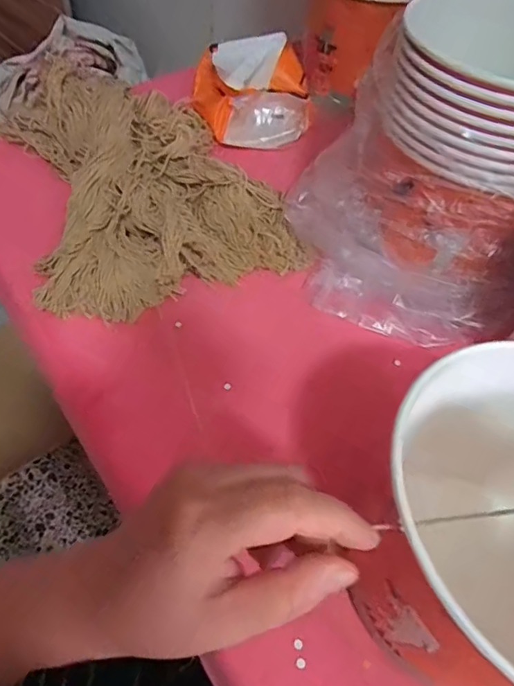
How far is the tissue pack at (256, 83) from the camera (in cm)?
56.6
